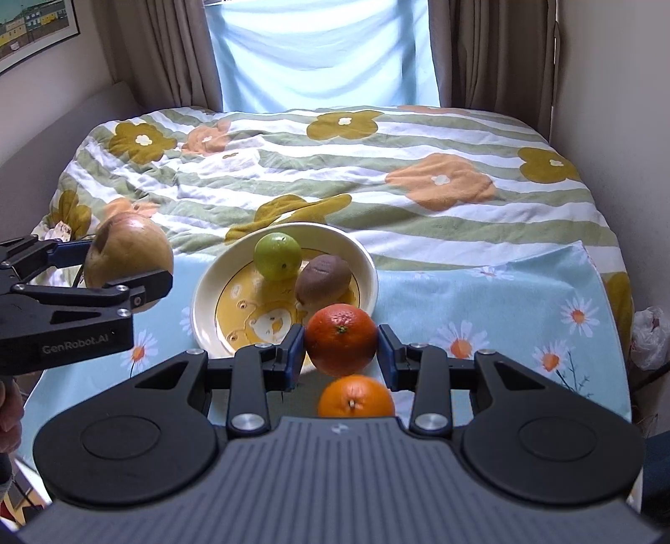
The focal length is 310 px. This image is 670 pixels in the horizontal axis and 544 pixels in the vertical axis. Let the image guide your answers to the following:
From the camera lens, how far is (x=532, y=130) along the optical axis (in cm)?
96.3

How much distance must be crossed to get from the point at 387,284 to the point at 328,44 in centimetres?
139.1

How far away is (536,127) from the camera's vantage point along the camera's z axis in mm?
1073

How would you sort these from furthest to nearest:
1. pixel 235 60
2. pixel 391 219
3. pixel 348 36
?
1. pixel 235 60
2. pixel 348 36
3. pixel 391 219

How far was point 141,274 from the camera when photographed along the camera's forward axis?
161mm

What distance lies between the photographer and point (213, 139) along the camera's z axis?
44.99 inches

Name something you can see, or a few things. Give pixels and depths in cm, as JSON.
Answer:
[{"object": "tangerine", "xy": [341, 339], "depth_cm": 12.3}, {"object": "light blue daisy-print cloth", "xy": [481, 302], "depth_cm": 31.1}, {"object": "floral striped quilt", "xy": [335, 167], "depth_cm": 87.8}, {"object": "green fruit", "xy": [278, 256], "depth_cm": 33.2}, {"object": "brown kiwi", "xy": [323, 278], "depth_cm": 31.0}, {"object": "bowl", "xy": [200, 302], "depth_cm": 32.4}]

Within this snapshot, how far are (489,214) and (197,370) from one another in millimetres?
716

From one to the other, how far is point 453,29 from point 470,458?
1.474 m

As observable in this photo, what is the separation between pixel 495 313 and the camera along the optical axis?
0.299 metres

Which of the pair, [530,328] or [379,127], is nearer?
[530,328]

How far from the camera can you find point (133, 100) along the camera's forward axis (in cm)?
127.7

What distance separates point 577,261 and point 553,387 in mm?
348

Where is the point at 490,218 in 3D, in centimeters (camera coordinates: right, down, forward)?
(35.4, -12.0, 64.6)

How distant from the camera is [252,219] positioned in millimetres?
787

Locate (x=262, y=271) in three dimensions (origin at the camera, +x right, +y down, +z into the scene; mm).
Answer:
(-81, 0, 340)

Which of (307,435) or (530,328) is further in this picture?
(530,328)

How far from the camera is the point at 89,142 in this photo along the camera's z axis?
93.2cm
